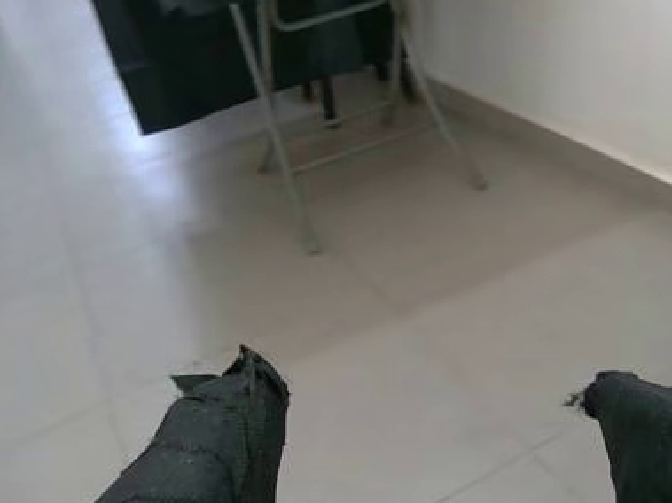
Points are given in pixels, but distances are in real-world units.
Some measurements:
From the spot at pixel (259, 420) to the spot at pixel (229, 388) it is 5 mm.
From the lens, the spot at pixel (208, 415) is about 83 mm away.
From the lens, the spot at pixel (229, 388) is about 90 mm away.
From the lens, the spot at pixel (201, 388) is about 92 mm away.
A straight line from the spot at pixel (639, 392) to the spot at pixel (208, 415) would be 54 mm long.
